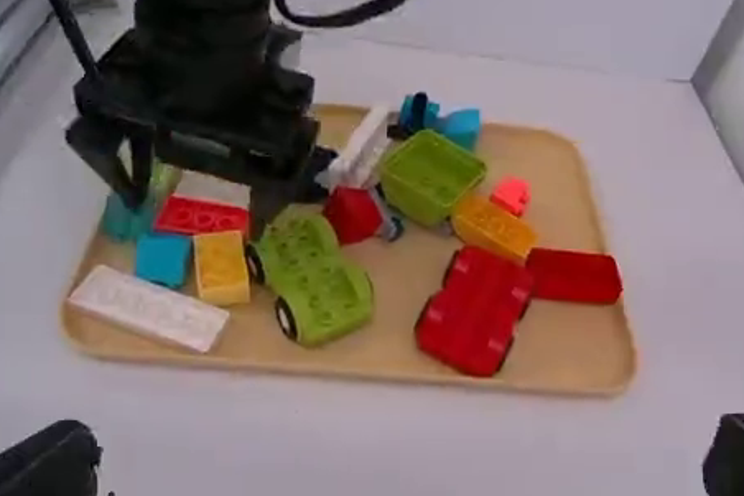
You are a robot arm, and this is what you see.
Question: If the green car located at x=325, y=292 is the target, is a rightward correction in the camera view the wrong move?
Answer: Yes.

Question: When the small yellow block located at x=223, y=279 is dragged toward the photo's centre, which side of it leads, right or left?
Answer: Right.

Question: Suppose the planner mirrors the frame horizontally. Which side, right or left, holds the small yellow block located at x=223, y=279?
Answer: Right.

